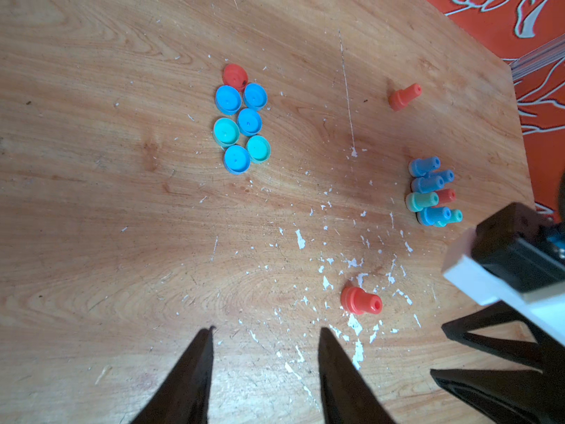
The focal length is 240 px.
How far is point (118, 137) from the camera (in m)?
0.199
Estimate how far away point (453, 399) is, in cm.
31.4
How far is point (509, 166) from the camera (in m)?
0.510
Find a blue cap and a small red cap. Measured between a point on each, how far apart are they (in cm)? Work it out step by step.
Blue cap: pixel (236, 156), depth ≈ 23.7 cm
Small red cap: pixel (234, 77), depth ≈ 25.3 cm
Gap across the image ≈ 8.2 cm
Depth gap = 25.3 − 23.7 = 1.6 cm
Total distance = √(gap across the image² + depth gap²) = √(8.2² + 1.6²) = 8.4 cm
